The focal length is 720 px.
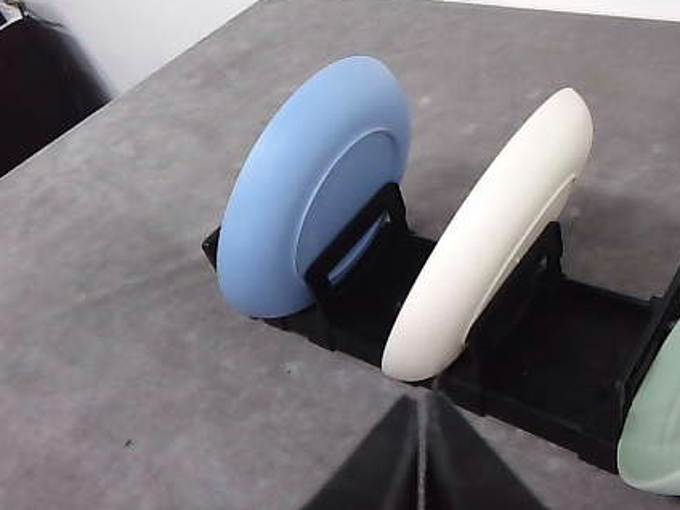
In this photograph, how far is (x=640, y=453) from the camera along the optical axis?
13.86 inches

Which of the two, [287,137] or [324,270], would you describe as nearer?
[287,137]

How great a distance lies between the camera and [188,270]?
0.665 meters

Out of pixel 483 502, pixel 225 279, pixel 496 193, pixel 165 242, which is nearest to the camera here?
pixel 483 502

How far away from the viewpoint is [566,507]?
0.396 metres

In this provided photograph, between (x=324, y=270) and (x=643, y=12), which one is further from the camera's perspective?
(x=643, y=12)

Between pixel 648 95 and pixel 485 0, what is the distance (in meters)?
0.295

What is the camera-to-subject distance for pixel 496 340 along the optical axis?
1.457ft

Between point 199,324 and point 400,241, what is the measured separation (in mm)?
177

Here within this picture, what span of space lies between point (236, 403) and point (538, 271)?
0.232 meters

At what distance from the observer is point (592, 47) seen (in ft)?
2.364

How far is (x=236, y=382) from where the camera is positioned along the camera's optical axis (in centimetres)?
54.4

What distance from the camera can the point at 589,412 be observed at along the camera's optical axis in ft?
1.387

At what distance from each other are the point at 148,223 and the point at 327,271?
0.979 ft

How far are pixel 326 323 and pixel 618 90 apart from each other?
0.364 m

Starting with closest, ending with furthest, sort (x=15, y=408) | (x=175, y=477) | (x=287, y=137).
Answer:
(x=287, y=137) → (x=175, y=477) → (x=15, y=408)

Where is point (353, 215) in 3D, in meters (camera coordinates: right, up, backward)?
(0.010, 0.028, -0.512)

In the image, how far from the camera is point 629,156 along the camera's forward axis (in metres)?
0.586

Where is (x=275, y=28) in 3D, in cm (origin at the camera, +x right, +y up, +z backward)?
(-8.7, 30.7, -99.3)

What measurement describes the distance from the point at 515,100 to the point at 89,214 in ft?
1.483

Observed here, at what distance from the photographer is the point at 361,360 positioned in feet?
1.708

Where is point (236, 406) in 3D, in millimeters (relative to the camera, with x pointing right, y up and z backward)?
(-72, -107, -526)

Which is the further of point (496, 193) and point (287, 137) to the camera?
point (287, 137)
